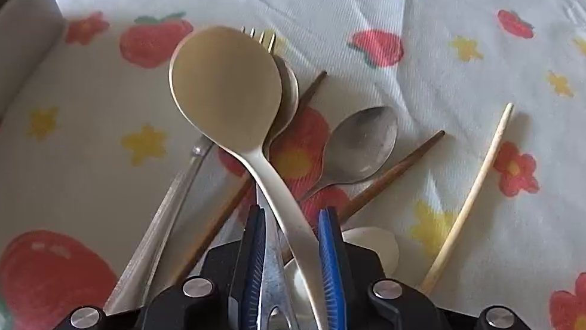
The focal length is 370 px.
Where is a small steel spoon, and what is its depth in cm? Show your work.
Pixel: (361, 143)
Edges: (326, 144), (377, 170)
Size in the image = sqrt((377 - 326)^2 + (170 - 144)^2) = 57 px
Physical size ≈ 2.7 cm
Distance = focal length * physical size / size in the image = 370 * 2.7 / 57 = 17.5 cm
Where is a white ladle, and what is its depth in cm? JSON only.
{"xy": [226, 82], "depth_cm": 17.1}
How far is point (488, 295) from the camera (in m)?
0.139
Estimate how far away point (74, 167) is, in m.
0.167
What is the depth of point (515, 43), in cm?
23.8
